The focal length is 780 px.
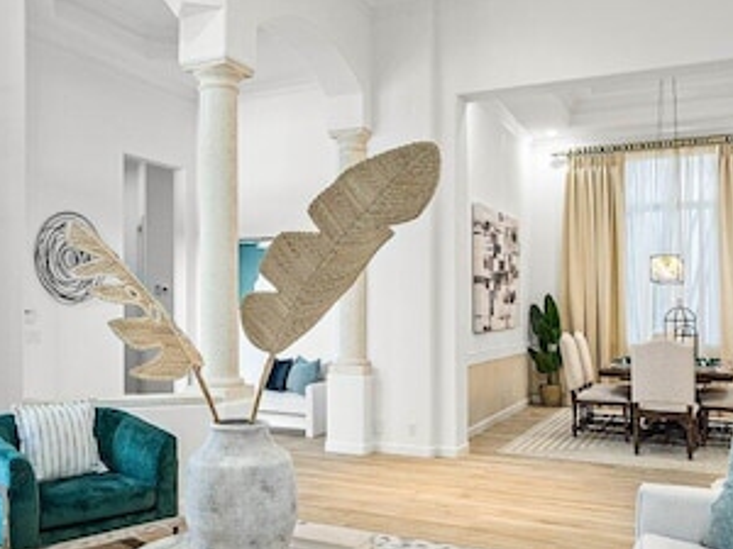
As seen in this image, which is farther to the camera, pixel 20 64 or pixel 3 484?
pixel 20 64

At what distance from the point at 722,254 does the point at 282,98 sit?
5.18 meters

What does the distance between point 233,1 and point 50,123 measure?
7.80 feet

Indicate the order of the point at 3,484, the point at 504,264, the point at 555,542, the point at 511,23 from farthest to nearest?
the point at 504,264
the point at 511,23
the point at 555,542
the point at 3,484

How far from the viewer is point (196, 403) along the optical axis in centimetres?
436

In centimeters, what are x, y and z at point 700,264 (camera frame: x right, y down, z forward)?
(377, -9, 925)

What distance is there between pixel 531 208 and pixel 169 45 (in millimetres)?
5072

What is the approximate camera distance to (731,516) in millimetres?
2511

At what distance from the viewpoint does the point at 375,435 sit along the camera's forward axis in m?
6.36

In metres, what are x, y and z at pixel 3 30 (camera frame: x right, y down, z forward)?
(-1.94, -1.30, 4.03)

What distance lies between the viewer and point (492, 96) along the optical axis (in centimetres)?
634

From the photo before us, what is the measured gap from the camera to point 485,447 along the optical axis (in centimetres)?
667

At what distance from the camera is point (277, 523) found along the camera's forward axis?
1.97 meters

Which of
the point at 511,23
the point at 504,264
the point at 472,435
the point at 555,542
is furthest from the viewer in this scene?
the point at 504,264

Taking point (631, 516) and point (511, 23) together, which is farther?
point (511, 23)

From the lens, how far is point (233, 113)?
4795 mm

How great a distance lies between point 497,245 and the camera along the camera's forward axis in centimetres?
829

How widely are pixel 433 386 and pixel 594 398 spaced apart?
1.72 metres

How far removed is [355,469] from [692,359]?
2.79m

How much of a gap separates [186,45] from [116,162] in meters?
2.54

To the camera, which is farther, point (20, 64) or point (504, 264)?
point (504, 264)

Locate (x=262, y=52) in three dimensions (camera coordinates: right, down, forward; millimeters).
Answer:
(-957, -2002, 7037)

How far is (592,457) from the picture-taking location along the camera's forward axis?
20.7 feet
